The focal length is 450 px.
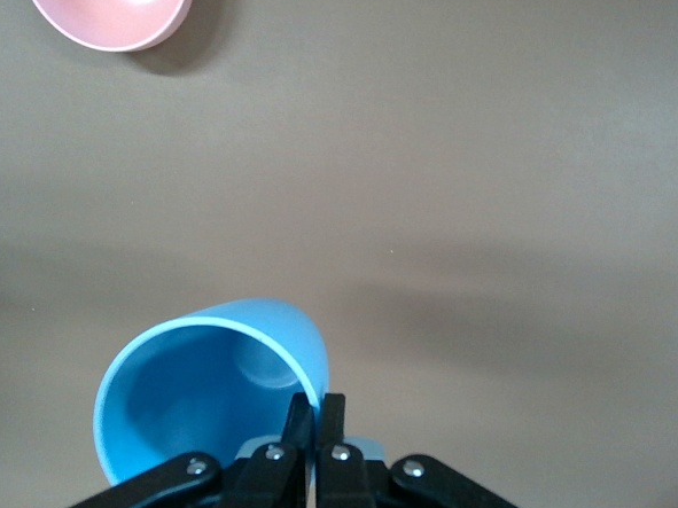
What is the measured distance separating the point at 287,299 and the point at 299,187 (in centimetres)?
11.7

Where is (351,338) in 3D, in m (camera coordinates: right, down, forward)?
(0.014, 0.090, 0.469)

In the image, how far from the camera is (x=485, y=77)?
40.2 cm

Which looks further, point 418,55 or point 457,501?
point 418,55

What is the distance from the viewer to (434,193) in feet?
1.41

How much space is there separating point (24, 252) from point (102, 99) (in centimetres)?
18.3

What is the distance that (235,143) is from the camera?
428 millimetres

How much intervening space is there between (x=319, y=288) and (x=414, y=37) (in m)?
0.25

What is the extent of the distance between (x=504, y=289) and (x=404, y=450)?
0.707 ft

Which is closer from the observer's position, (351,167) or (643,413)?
(351,167)

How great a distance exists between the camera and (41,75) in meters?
0.42

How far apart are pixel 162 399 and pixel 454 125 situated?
0.34m

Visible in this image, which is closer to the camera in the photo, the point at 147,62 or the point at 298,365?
the point at 298,365

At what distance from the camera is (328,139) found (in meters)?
0.42

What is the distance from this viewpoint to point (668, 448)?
48.0 cm

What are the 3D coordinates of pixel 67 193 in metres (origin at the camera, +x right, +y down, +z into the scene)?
(-0.272, -0.061, 0.449)

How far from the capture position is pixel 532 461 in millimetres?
493

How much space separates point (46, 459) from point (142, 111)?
0.42 metres

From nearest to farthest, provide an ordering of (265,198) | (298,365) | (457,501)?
(457,501) < (298,365) < (265,198)

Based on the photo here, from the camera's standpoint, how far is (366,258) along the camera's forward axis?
448 millimetres

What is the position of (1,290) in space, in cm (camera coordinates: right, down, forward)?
(-36.0, 3.9, 47.8)

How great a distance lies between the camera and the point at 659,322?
0.45 m

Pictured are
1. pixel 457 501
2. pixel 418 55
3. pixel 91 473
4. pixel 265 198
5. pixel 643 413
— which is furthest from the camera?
pixel 91 473
